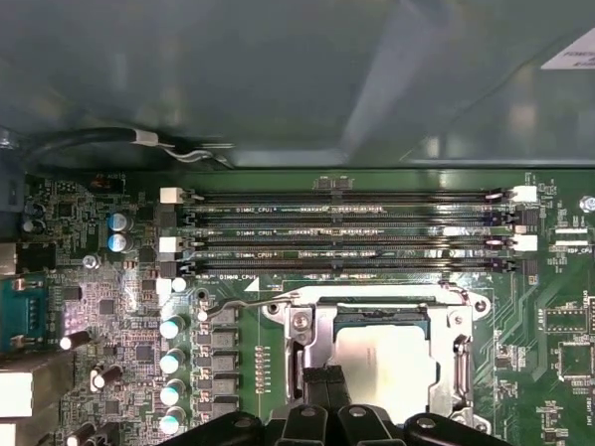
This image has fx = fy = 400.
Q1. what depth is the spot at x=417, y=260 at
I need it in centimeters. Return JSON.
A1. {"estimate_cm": 17.7}

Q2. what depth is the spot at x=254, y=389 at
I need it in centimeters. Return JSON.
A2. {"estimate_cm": 17.6}

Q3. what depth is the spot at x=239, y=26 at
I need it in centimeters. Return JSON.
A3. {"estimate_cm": 7.0}

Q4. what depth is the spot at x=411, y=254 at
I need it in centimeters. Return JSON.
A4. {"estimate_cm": 17.7}

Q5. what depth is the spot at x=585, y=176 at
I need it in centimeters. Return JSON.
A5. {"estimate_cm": 18.1}

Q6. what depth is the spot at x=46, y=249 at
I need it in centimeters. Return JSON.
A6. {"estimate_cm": 17.2}

